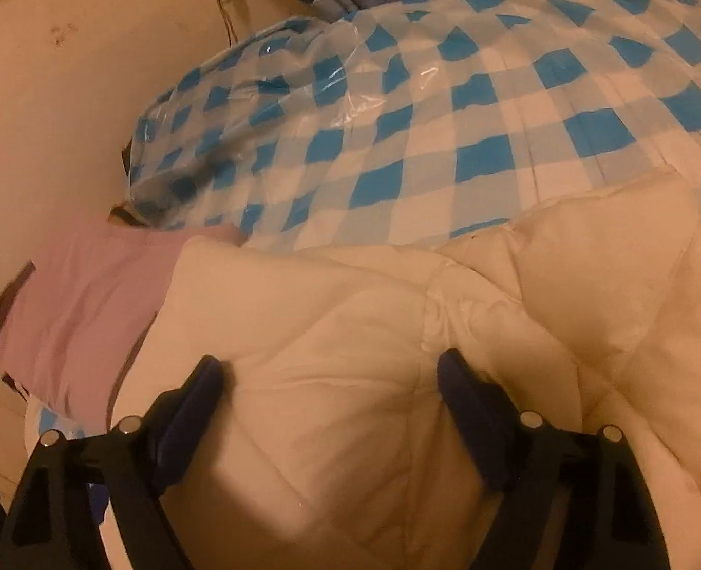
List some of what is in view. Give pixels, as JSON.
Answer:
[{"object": "cream quilted garment", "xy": [382, 370]}]

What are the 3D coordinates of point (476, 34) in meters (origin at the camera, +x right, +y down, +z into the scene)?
(0.187, -0.354, 0.322)

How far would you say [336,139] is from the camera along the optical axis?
1.453 feet

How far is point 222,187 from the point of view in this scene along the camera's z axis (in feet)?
1.793

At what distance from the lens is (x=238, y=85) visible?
1.656 feet

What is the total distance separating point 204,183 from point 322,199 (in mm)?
362

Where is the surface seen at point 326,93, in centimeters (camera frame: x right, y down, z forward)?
(-3.7, -32.7, 47.1)

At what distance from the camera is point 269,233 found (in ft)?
1.323

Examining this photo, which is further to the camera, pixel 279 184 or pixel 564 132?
pixel 279 184

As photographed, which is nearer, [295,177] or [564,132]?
[564,132]

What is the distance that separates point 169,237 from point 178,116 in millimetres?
314

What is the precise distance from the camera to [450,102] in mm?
330

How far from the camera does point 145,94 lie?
73.4 cm

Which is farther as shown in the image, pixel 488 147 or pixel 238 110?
pixel 238 110

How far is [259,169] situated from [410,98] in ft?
0.900

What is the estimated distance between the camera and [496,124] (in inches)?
10.31

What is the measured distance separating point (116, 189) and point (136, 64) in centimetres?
46.5

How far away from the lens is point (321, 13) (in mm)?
594
